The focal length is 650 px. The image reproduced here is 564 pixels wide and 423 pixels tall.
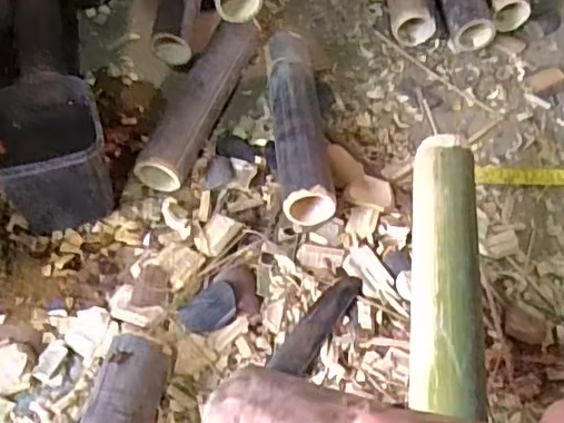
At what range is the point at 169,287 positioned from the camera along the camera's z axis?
66.0 centimetres

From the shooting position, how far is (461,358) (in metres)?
0.521

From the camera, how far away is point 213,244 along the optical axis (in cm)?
69.1

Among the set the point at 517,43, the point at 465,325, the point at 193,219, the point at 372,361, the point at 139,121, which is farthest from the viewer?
the point at 517,43

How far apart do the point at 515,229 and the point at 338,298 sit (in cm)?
22.7

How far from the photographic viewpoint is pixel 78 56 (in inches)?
34.23

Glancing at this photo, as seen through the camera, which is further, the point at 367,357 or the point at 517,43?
the point at 517,43

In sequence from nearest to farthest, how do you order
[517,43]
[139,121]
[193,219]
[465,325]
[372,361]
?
[465,325] → [372,361] → [193,219] → [139,121] → [517,43]

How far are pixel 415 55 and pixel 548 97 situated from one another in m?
0.183

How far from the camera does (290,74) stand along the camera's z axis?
0.758m

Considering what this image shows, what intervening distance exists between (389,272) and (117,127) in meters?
0.379

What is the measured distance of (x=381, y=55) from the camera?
2.854ft

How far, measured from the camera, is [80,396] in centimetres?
60.5

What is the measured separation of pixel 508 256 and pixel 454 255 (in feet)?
0.523

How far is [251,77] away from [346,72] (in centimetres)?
12.4

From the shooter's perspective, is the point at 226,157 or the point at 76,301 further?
the point at 226,157

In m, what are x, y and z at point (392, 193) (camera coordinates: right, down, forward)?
(0.125, -0.021, 0.732)

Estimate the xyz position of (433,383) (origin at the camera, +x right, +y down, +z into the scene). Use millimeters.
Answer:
(121, 138, 516)

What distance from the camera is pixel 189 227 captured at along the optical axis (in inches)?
27.86

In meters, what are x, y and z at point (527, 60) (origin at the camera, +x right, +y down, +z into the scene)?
(0.334, -0.205, 0.870)

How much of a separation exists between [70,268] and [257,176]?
0.736 feet

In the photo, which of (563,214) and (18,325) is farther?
(563,214)

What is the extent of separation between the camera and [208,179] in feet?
2.436
